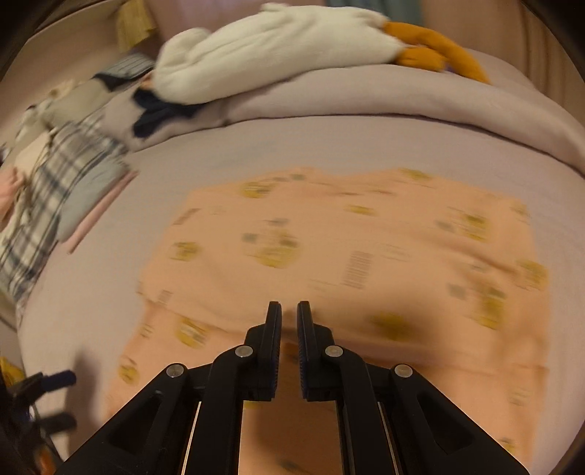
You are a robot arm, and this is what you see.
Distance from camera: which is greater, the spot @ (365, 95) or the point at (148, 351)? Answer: the spot @ (365, 95)
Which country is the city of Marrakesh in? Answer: Marrakesh is in Morocco.
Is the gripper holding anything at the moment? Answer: No, the black gripper doesn't appear to be holding anything.
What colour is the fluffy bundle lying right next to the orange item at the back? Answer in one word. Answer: White
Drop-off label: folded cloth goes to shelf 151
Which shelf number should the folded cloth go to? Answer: Shelf 151
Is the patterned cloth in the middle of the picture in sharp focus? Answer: No, the cloth looks blurry and its printed pattern is hard to make out.
